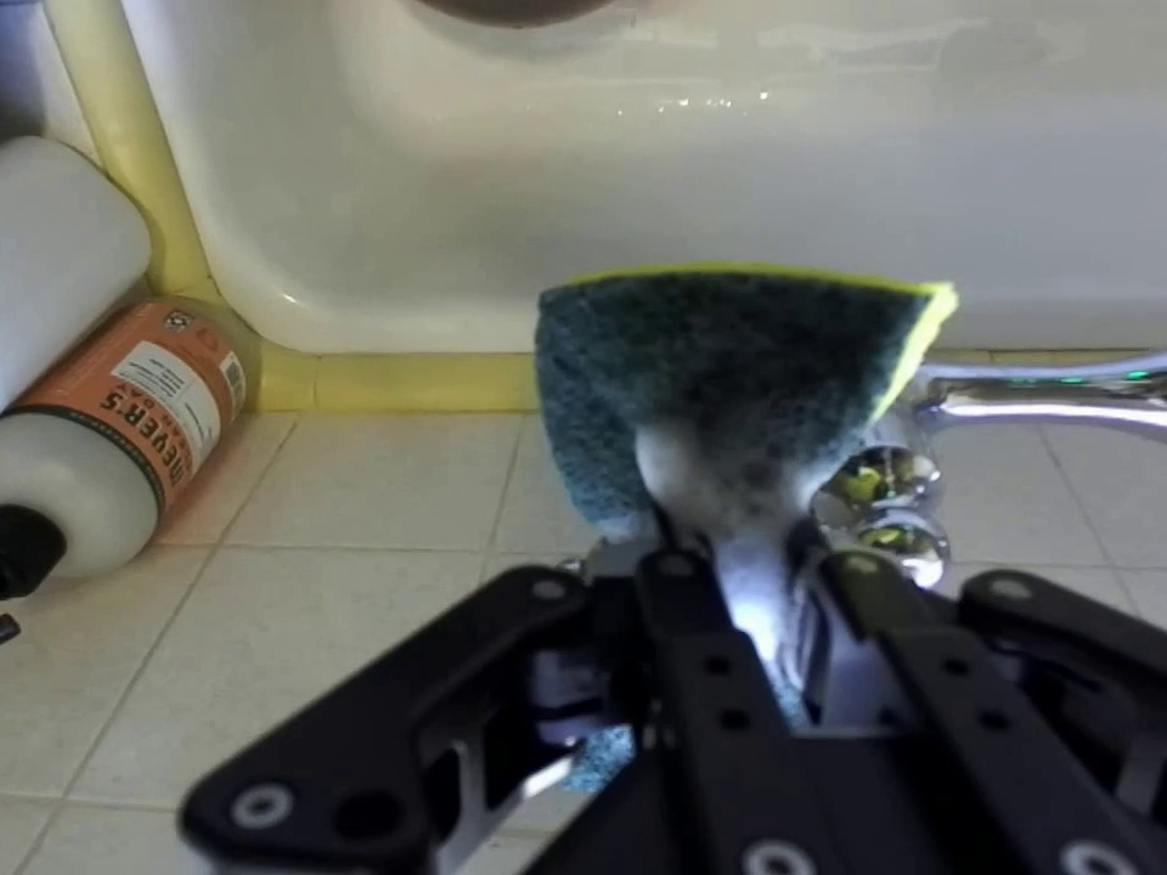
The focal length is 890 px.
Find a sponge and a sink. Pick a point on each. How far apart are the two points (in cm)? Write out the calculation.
Sponge: at (727, 346), depth ~ 14.2 cm
Sink: at (863, 205), depth ~ 44.7 cm
Offset in the image plane ~ 16.4 cm
Depth offset = 44.7 - 14.2 = 30.5 cm
Straight-line distance = sqrt(offset in the image plane**2 + depth offset**2) = sqrt(16.4**2 + 30.5**2) = 34.6 cm
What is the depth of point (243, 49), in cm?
40.0
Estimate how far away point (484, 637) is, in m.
0.109
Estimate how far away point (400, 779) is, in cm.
8.8
